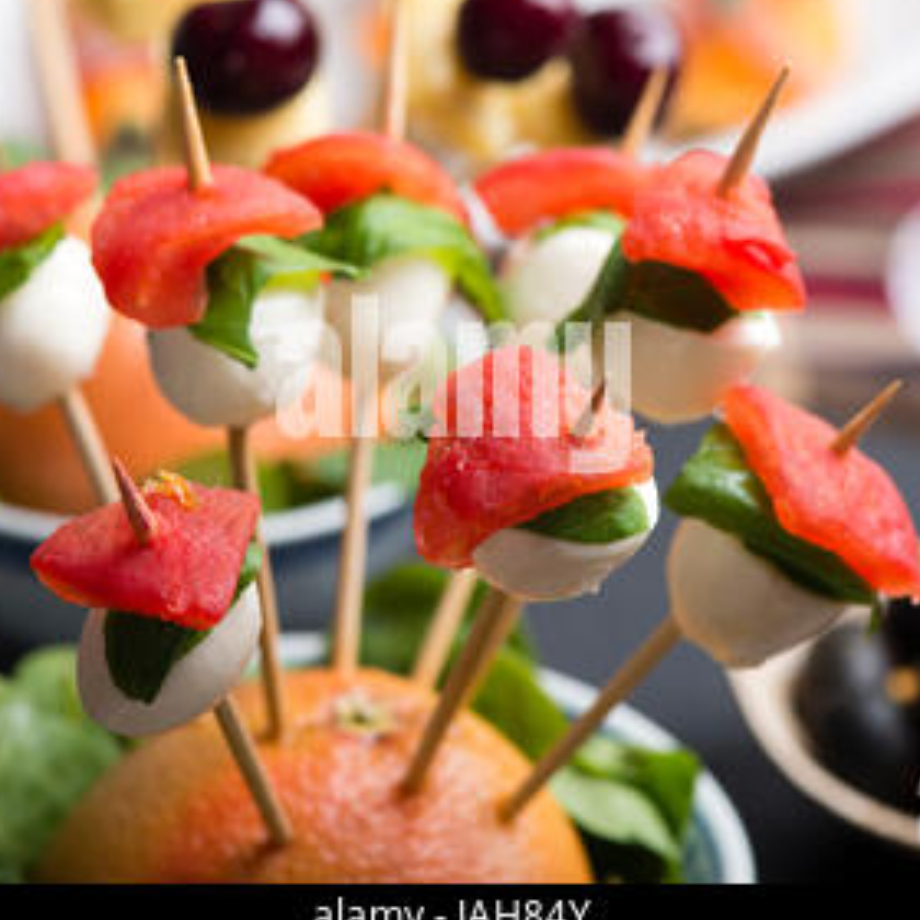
**Question:** How long is the red tomato slice seen at (x=185, y=234), measured along its longest visible side?
**Answer:** 26 mm.

**Question:** Can you estimate how wide the white mozzarella ball seen at (x=179, y=681) actually is?
**Answer:** 23 mm.

**Question:** What is the distance between the white mozzarella ball seen at (x=179, y=681) and the wooden skewer seen at (x=366, y=402), measured point to point?
**Answer:** 65 mm.

**Question:** Quick one: depth of the wooden skewer seen at (x=366, y=402)?
**Answer:** 399 mm.

